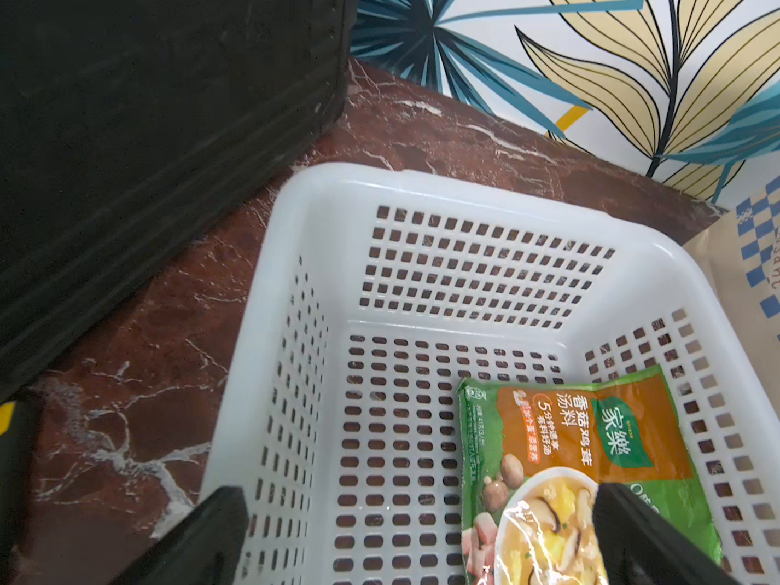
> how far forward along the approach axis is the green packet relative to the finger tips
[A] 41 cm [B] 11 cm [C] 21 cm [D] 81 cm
B
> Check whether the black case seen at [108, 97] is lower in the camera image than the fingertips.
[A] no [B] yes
A
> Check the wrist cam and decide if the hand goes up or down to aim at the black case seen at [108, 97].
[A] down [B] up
B
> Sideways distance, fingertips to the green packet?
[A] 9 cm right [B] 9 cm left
A
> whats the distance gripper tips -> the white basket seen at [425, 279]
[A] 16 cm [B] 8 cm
A
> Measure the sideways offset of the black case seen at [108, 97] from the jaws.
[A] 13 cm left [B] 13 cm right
A
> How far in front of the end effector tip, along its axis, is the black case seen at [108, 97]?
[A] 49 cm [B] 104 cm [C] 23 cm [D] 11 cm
D
